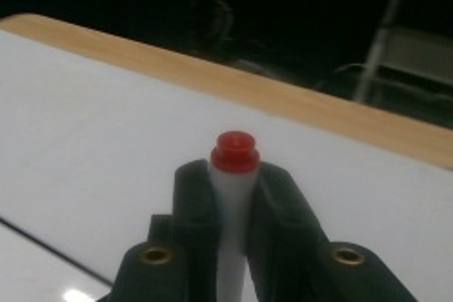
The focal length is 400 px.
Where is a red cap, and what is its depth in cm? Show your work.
Position in the image: (235, 159)
Opposite edges: (213, 151), (257, 151)
Span in pixels = 257 - 213 = 44 px
Physical span ~ 1.0 cm
Distance = focal length * physical span / span in pixels = 400 * 1.0 / 44 = 9.1 cm
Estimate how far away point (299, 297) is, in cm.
7.9
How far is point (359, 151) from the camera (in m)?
0.294
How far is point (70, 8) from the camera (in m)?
1.241
